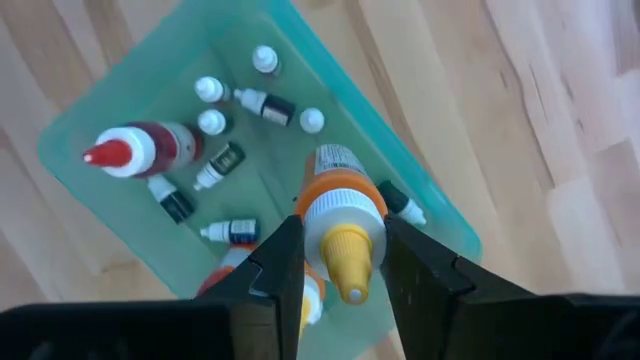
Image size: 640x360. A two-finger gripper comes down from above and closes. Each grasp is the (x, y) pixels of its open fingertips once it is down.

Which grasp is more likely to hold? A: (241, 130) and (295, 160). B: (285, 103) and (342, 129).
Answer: B

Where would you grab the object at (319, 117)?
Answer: [[289, 110], [332, 134]]

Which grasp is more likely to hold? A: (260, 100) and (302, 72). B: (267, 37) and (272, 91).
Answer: B

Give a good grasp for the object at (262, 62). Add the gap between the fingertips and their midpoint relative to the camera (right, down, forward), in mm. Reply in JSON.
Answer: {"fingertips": [[247, 78], [290, 51]], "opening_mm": 39, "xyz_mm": [-39, -89, 255]}

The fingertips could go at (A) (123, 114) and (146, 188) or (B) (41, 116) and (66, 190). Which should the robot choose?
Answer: A

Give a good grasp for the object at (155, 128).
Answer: [[131, 104], [149, 196]]

